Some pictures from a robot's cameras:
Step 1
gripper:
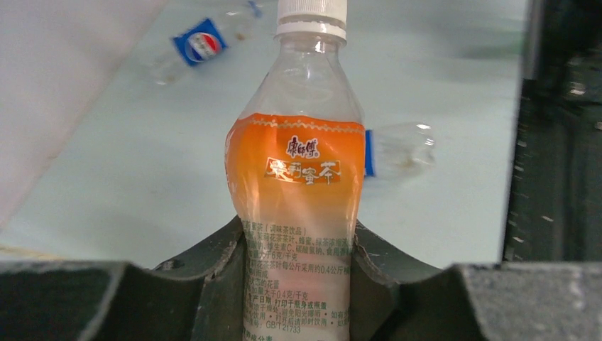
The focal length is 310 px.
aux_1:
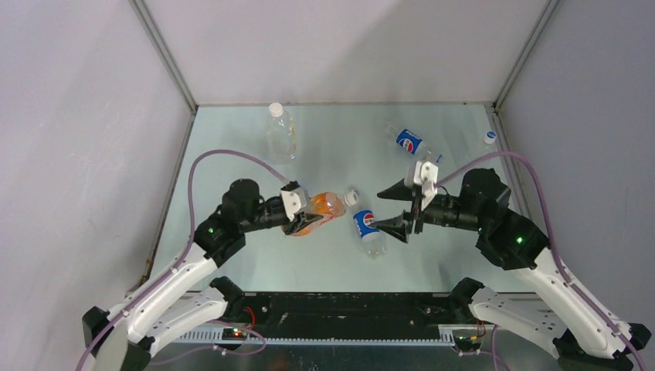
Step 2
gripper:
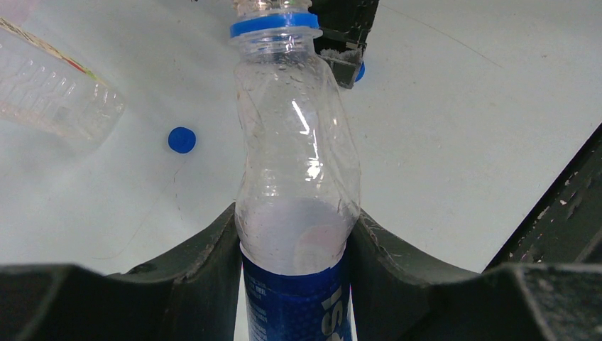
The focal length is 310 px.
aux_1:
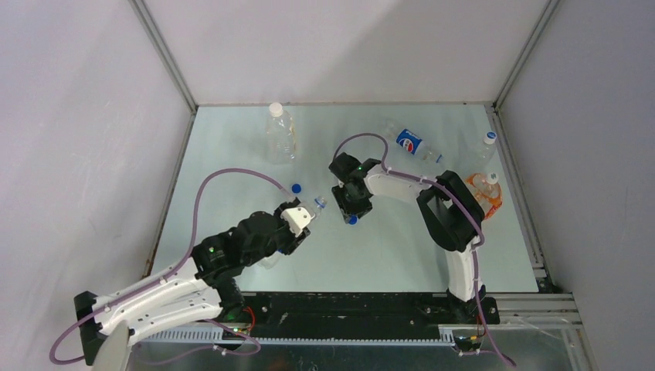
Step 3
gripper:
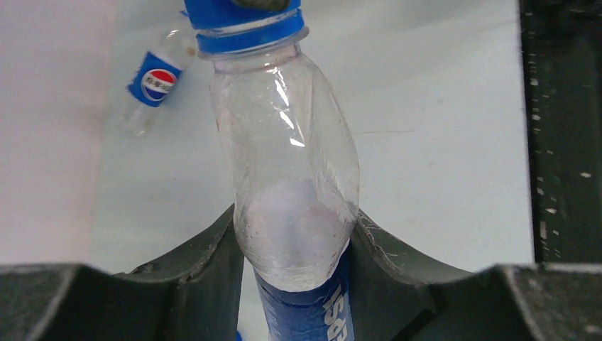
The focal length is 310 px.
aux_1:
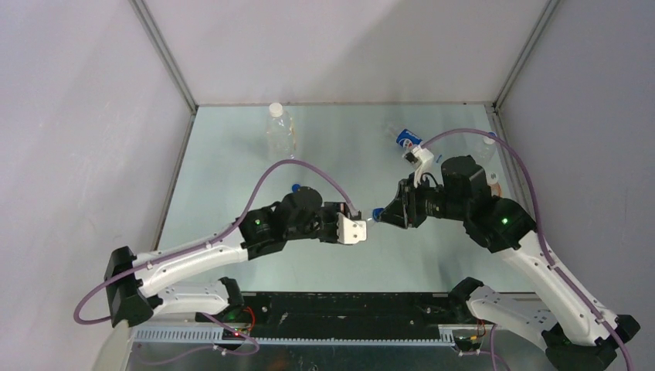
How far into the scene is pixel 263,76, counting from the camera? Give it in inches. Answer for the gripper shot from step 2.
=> 3.9 in.
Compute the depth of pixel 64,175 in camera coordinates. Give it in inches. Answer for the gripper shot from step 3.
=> 22.8 in.
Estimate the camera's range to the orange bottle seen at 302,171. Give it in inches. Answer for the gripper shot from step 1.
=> 3.7 in.
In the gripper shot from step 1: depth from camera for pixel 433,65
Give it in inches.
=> 17.3 in.
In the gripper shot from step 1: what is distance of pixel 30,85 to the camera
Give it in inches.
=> 20.2 in.
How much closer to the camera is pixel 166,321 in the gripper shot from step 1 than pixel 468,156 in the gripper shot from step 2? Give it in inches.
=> 9.4 in.
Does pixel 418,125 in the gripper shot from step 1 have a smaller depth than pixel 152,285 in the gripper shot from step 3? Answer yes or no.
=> No.
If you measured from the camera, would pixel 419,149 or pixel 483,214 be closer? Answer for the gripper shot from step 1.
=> Pixel 483,214.
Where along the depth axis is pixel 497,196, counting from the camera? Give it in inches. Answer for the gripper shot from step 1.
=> 13.4 in.
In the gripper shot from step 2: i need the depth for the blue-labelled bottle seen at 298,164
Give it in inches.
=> 3.8 in.
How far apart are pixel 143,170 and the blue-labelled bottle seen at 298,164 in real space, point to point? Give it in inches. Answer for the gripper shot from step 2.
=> 13.3 in.
